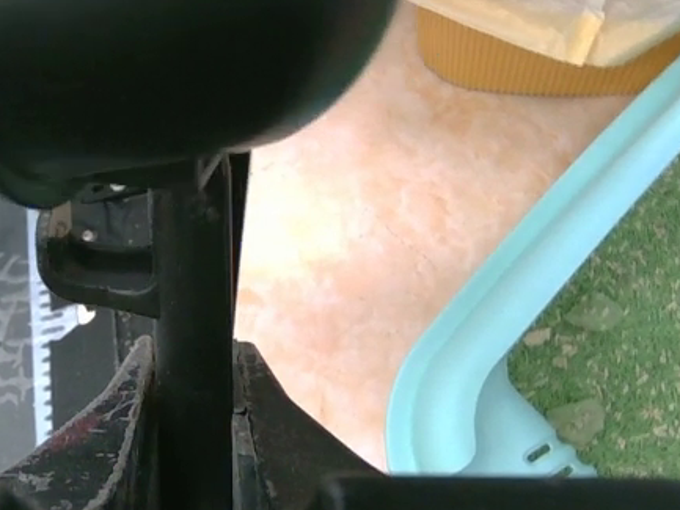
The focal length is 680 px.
(1) what's the real distance point (x=267, y=435) to point (x=520, y=58)
Solution: approx. 0.459 meters
(2) what's the real distance point (x=66, y=400) to point (x=204, y=388)
Solution: approx. 0.399 meters
(3) what's the real distance point (x=644, y=389) to point (x=252, y=255)
Solution: approx. 0.264 meters
(4) Compute the depth of point (x=583, y=317) in camera coordinates.
Solution: approx. 0.452 meters
(5) Which is farther out, point (x=204, y=388) or point (x=66, y=400)?
Solution: point (x=66, y=400)
(6) Camera distance of point (x=252, y=255)?
Solution: approx. 0.501 meters
